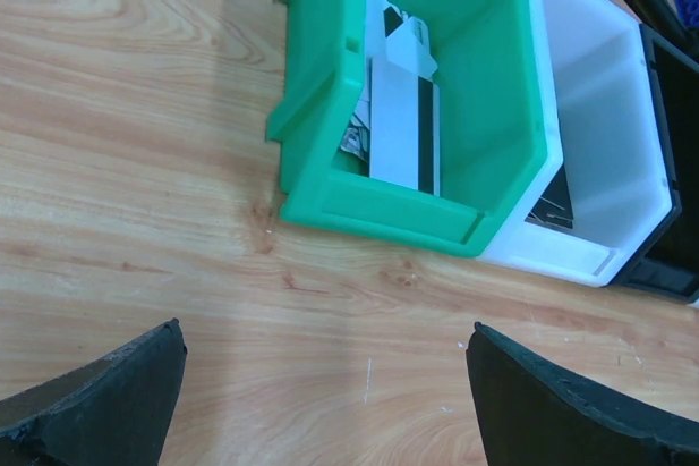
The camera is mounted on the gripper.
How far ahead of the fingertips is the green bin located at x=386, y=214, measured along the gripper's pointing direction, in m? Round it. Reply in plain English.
The green bin located at x=386, y=214 lies ahead of the gripper tips, along the gripper axis, by 0.09 m.
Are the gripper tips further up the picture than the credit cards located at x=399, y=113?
No.
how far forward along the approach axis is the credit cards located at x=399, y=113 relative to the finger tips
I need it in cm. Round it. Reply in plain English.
Moving straight along its axis, the tool tip reaches the level of the credit cards located at x=399, y=113 after 17 cm.
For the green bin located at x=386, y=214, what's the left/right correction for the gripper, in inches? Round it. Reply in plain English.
The lateral move that lines the hand up with the green bin located at x=386, y=214 is 1 in to the right.
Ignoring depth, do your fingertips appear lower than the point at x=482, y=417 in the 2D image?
No.
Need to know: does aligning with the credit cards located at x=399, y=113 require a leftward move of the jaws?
No.
